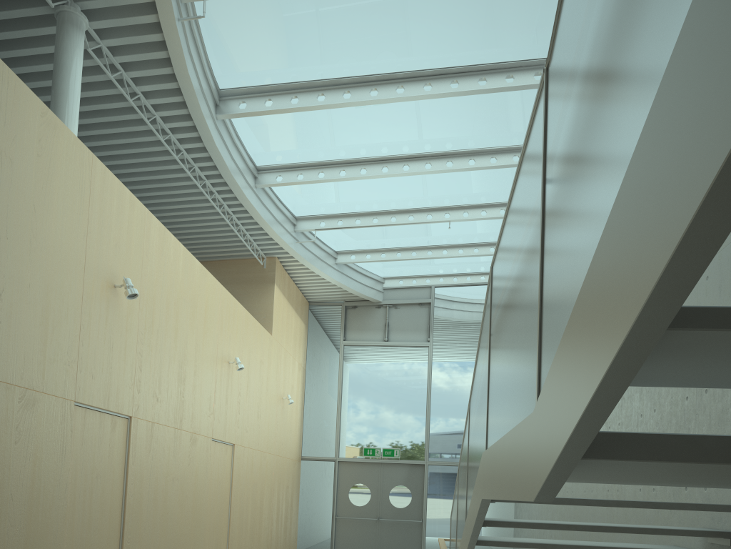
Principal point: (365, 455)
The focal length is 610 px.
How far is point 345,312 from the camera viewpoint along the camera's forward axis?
1372 cm

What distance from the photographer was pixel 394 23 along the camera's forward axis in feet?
19.5

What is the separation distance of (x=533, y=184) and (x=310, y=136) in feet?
22.7

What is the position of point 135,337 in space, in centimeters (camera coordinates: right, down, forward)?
(-221, -114, 583)

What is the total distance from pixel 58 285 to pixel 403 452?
30.7 ft

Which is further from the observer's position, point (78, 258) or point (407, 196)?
point (407, 196)

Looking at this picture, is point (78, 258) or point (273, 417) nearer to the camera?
point (78, 258)

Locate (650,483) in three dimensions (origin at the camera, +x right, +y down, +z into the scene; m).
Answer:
(1.34, 0.13, 2.84)

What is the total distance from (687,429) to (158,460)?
496 cm

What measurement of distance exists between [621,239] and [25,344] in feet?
14.4

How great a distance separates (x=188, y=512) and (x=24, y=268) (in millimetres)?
3633

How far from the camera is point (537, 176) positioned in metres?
1.85

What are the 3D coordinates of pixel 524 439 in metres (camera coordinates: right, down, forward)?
(0.47, -0.05, 1.79)

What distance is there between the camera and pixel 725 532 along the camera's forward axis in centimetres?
360

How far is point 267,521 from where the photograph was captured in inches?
428

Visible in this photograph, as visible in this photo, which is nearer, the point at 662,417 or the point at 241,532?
the point at 662,417

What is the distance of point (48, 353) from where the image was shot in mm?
4525

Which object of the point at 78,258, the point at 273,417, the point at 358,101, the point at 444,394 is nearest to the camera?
the point at 78,258

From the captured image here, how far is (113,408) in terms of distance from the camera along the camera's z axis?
18.0 feet

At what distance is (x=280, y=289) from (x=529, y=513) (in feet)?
20.2

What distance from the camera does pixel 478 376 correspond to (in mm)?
3938

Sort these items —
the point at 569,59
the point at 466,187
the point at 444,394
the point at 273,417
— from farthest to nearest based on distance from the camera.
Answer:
the point at 444,394 → the point at 273,417 → the point at 466,187 → the point at 569,59

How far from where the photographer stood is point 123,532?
18.9ft
